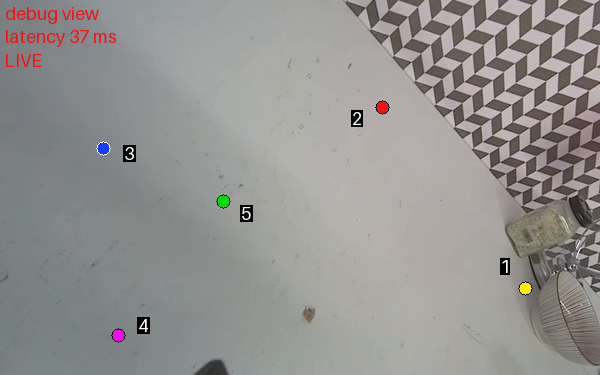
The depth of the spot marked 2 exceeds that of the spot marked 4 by 22.7cm.
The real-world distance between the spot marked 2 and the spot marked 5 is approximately 25.2cm.
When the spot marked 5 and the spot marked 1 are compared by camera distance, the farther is the spot marked 1.
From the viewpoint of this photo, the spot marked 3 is 26.8cm away.
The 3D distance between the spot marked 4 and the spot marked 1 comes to 48.4cm.
